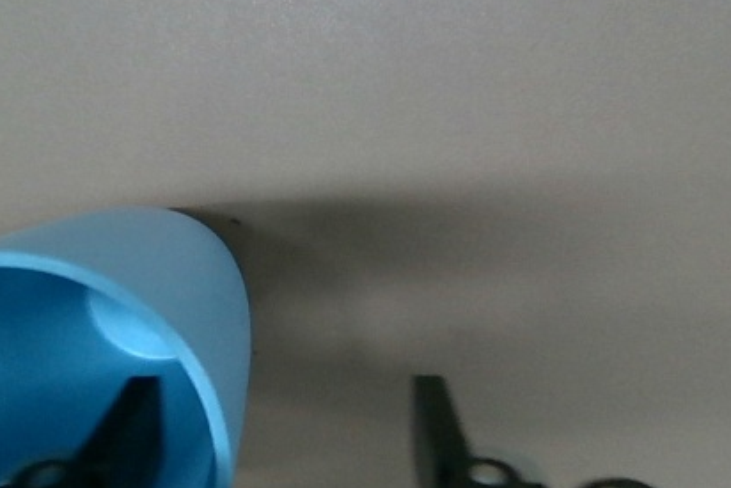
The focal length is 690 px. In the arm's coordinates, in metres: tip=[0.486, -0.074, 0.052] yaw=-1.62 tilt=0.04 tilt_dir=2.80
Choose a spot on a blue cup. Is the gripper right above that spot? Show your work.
Blue cup: pixel (23, 398)
Spot straight below the gripper: (298, 322)
Error right in the picture ~ -0.067 m
Error up in the picture ~ 0.000 m
Picture right, in the arm's axes = (cos(yaw), sin(yaw)) = (cos(-1.62), sin(-1.62)) = (-0.049, -0.999)
Picture up, in the arm's axes = (-sin(yaw), cos(yaw)) = (0.999, -0.049)
Move = error right * picture right + error up * picture up = -0.067 * (-0.049, -0.999) + 0.000 * (0.999, -0.049) = (0.003, 0.067) m
Target = tip + move = (0.486, -0.074) + (0.003, 0.067) = (0.489, -0.007) m
Length of the move = sqrt(0.003**2 + 0.067**2) = 0.067 m
Lined up (within 0.02 m)? 0.067 >= 0.02, so no
